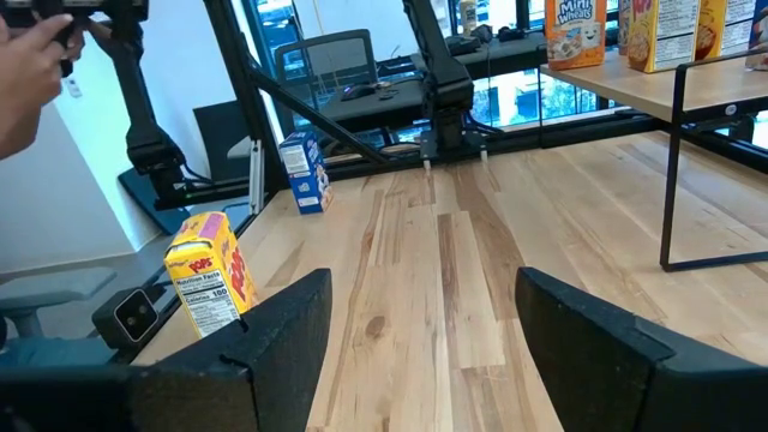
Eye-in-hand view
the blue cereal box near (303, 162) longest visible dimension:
13.1 centimetres
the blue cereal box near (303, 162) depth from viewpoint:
60.8 centimetres
